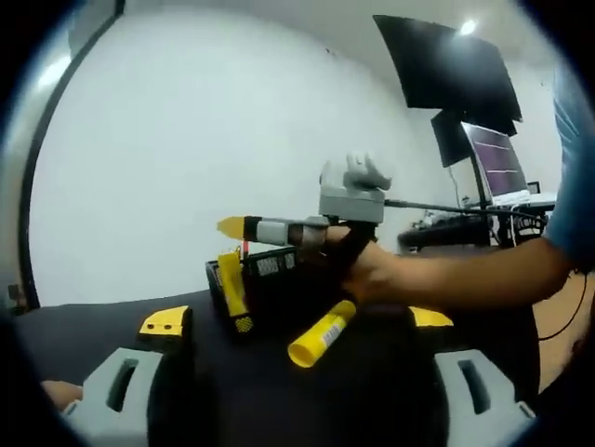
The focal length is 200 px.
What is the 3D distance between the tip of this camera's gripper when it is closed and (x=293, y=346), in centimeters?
6.8

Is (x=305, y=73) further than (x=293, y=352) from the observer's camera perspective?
Yes

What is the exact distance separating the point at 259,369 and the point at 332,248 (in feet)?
0.459

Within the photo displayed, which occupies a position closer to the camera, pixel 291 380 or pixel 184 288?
pixel 291 380

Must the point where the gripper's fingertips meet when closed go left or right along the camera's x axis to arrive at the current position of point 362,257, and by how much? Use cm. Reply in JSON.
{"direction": "right", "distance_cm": 6.0}

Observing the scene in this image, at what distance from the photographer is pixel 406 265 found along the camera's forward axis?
6.71 inches

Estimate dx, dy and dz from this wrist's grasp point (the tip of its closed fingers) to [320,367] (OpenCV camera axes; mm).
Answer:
(19, 79, 18)

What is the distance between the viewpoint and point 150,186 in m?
0.463

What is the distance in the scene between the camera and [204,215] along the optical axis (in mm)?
563

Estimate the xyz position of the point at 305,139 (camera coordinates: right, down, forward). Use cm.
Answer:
(1.8, -38.5, 84.2)

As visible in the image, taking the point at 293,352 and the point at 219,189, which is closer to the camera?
the point at 293,352

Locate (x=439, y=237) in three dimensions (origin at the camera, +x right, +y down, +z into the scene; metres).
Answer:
(0.870, 0.090, 1.021)

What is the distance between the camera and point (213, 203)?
1.922 feet

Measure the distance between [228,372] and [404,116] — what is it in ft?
7.709

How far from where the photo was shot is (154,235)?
461 mm

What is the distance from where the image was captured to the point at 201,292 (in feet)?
1.597

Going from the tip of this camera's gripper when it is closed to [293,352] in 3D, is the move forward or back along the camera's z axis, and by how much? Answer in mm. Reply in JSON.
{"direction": "forward", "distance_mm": 30}

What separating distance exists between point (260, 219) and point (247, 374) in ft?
0.513

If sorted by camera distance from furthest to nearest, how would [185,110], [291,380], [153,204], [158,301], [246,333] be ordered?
[185,110], [153,204], [158,301], [246,333], [291,380]

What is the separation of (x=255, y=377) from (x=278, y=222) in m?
0.151

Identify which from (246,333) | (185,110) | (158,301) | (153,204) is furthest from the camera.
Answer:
(185,110)

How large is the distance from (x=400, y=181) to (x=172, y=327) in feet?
4.962

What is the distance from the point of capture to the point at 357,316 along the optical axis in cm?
23.7

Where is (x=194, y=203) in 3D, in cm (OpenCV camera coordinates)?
(-33.3, -6.3, 54.9)

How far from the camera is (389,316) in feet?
0.697

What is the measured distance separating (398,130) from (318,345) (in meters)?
1.838

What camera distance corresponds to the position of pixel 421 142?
180.8 cm
